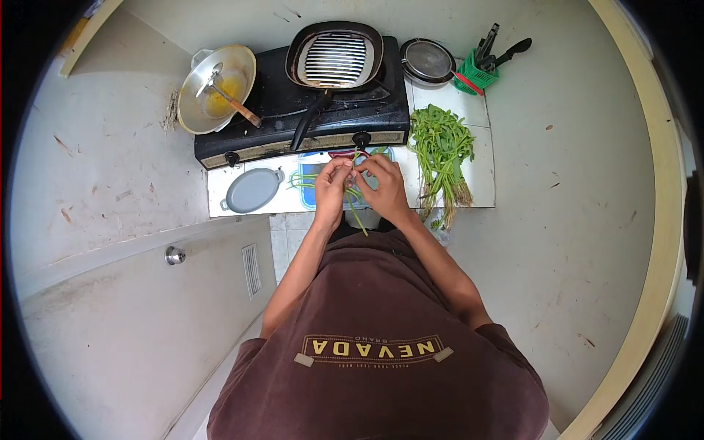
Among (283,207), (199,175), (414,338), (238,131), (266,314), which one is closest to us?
(414,338)

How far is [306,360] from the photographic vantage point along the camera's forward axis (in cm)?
21.9

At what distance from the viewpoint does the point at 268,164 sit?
0.715 meters

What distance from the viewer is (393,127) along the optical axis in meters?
0.588

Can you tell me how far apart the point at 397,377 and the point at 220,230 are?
1.005 metres

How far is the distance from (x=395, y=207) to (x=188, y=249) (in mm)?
802

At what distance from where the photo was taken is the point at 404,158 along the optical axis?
70.8 centimetres

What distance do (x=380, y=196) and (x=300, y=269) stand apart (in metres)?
0.204

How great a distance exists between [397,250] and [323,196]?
0.195 meters

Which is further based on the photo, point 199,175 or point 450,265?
point 199,175

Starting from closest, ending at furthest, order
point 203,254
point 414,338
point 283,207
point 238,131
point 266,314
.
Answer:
point 414,338
point 266,314
point 238,131
point 203,254
point 283,207

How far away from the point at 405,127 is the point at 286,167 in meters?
0.407

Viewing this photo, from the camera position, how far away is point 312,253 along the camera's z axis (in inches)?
16.81

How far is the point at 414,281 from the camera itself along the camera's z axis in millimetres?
381

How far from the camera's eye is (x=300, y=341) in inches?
9.97

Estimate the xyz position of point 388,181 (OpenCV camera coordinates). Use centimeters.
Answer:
(5.6, -8.4, 39.9)

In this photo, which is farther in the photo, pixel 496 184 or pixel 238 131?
pixel 496 184

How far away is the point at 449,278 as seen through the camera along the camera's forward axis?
40.1 centimetres

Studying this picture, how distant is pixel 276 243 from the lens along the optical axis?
160.5 cm

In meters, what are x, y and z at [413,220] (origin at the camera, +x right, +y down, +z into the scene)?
(0.109, -0.016, 0.435)

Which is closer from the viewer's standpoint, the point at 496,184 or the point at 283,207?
the point at 496,184

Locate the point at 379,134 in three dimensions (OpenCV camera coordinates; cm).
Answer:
(6.5, -27.7, 62.8)

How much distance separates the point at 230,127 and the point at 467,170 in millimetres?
799
